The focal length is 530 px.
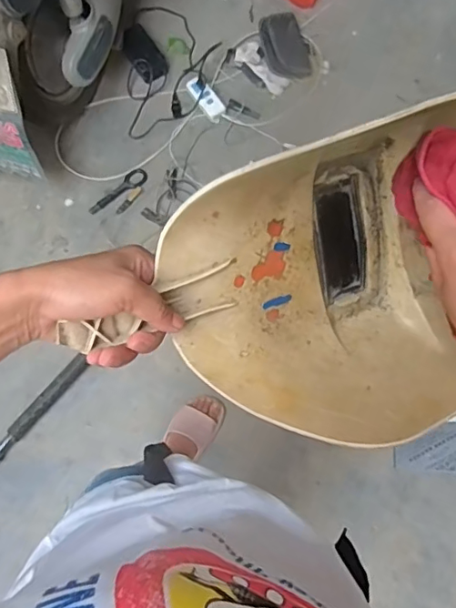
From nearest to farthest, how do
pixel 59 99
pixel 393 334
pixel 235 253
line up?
pixel 235 253 < pixel 393 334 < pixel 59 99

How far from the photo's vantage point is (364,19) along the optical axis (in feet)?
5.63

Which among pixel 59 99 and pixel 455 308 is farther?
pixel 59 99

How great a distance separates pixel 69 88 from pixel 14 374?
0.82m

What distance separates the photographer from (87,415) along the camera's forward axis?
1.43 metres

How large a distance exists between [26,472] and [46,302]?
1210 mm

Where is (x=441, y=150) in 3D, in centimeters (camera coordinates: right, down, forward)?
(15.5, -11.1, 37.5)

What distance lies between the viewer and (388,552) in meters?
1.31

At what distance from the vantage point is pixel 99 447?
144.0 cm

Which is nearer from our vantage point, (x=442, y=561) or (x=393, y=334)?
(x=393, y=334)

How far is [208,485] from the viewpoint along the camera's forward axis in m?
0.47

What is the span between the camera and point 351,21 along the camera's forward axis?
1716 mm

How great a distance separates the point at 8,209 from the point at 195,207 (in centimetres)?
134.3

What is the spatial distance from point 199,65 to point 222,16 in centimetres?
22.9

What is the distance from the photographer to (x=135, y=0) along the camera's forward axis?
173.2cm

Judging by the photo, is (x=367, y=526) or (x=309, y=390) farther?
(x=367, y=526)

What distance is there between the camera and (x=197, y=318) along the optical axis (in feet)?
1.38

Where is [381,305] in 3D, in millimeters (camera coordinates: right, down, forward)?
(149, 1, 509)

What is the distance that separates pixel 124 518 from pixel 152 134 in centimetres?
138.3

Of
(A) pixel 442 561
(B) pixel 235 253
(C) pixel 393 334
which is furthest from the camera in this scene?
(A) pixel 442 561

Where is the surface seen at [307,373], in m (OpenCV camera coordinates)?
(0.066, 0.057, 0.441)

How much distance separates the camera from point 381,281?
0.51 m

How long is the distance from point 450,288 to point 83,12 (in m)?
1.35
